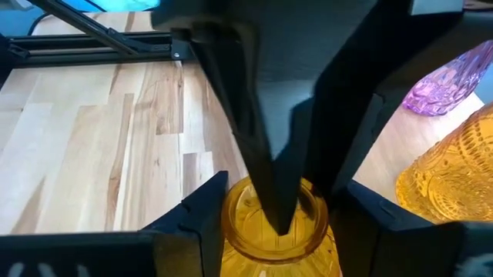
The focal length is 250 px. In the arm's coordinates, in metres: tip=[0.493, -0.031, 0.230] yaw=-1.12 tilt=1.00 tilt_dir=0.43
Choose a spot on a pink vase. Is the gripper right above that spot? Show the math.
Pink vase: at (447, 81)
Going straight down, the gripper lands at: (275, 181)
Offset right in the image: about 0.167 m
Offset up in the image: about 0.128 m
Image right, in the arm's axes = (cos(yaw), sin(yaw)) = (cos(-1.12), sin(-1.12)) = (0.436, -0.900)
Image up, in the arm's axes = (-sin(yaw), cos(yaw)) = (0.900, 0.436)
Move = offset right * image right + offset up * image up = 0.167 * (0.436, -0.900) + 0.128 * (0.900, 0.436) = (0.188, -0.094) m
Target = tip + move = (0.493, -0.031) + (0.188, -0.094) = (0.681, -0.125) m
Distance to move = sqrt(0.188^2 + (-0.094)^2) = 0.210 m
Lined up (within 0.02 m)? 0.210 >= 0.02, so no
